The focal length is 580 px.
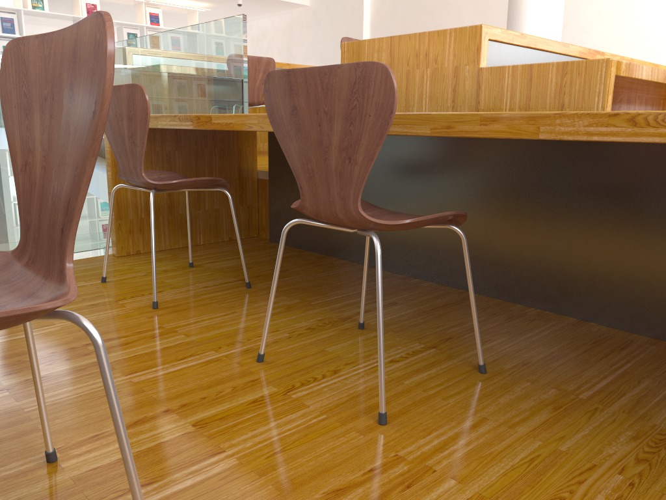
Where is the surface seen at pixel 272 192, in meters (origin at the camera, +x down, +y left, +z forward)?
(-0.28, 0.30, 2.83)

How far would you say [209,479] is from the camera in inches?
37.8

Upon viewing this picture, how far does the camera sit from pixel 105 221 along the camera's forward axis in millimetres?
2518

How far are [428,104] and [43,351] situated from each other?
5.51ft

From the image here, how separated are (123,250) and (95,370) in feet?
4.10

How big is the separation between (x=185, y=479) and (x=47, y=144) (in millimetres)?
573

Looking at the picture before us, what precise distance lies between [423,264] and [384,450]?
1.22 meters

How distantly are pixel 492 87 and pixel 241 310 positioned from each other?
1226 millimetres

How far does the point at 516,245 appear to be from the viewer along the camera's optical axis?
190 cm

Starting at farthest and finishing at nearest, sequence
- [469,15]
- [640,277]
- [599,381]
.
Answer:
[469,15] > [640,277] > [599,381]

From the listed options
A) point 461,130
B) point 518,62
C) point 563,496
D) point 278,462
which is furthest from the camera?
point 518,62

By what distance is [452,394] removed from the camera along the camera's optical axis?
1273 millimetres

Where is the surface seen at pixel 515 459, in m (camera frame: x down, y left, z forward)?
(0.37, -0.33, 1.03)

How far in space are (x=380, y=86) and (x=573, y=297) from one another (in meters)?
1.09

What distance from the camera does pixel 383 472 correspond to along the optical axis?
986 mm

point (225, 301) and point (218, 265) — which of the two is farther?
point (218, 265)

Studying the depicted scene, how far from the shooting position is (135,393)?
126cm

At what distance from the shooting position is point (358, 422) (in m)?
1.15

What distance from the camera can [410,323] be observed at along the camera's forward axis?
1.73 meters

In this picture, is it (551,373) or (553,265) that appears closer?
(551,373)

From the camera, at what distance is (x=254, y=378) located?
1341mm

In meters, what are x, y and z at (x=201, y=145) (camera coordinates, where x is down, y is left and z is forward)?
(-0.49, 0.62, 2.71)

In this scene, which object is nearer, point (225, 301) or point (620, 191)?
point (620, 191)
